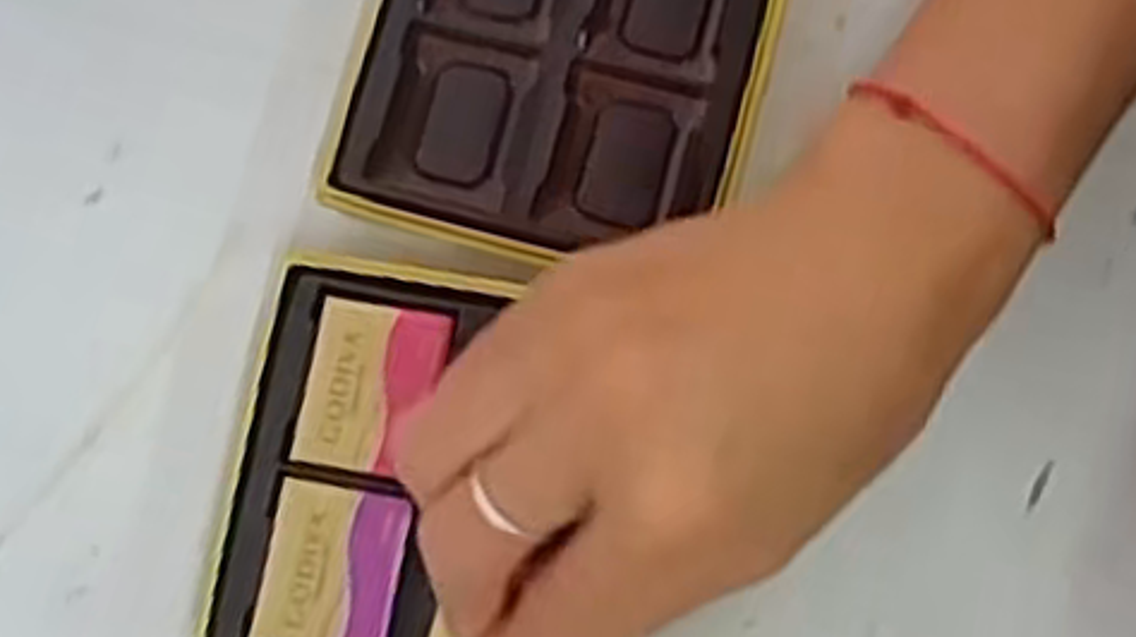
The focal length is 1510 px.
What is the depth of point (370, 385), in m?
0.350
